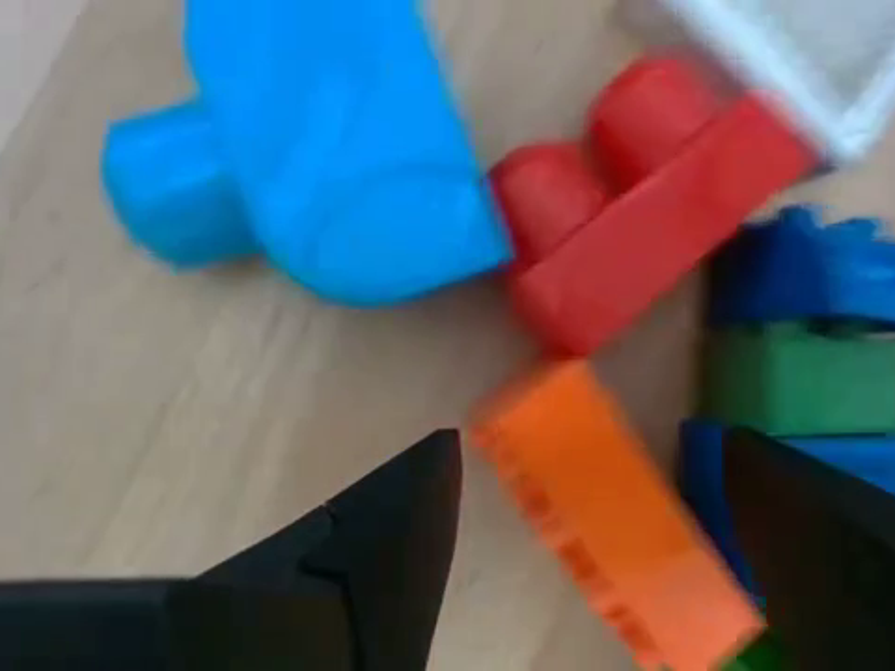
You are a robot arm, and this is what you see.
If this photo is mirrored horizontally, which side of the blue brick seen at [314, 159] will the red brick seen at [649, 196] be on, right or left?
A. left B. right
A. left
Does nudging the blue brick seen at [314, 159] toward the left edge of the picture mean closing in on the orange brick seen at [612, 513] sideways?
A. no B. yes
A. no
From the point of view of a person staring straight into this camera, is the orange brick seen at [612, 513] toward their right or left?
A. right B. left
B. left
Reading the picture upward from its lower edge, which comes last, the orange brick seen at [612, 513] or the red brick seen at [649, 196]?
A. the red brick B. the orange brick
A. the red brick
